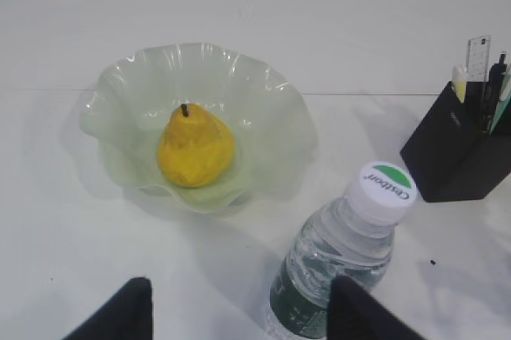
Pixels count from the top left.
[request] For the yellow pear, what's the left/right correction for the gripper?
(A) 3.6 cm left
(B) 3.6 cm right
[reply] A
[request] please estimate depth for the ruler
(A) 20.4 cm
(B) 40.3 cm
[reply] B
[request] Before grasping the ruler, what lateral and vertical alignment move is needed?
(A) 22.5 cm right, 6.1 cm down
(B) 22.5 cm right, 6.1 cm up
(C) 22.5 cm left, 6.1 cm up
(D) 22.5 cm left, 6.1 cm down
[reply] B
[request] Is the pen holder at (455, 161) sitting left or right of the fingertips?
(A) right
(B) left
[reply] A
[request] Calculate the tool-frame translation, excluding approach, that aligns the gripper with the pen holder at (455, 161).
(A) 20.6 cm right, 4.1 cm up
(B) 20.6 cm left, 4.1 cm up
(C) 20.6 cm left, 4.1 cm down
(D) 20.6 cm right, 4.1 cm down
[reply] D
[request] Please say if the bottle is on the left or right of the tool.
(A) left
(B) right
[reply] B
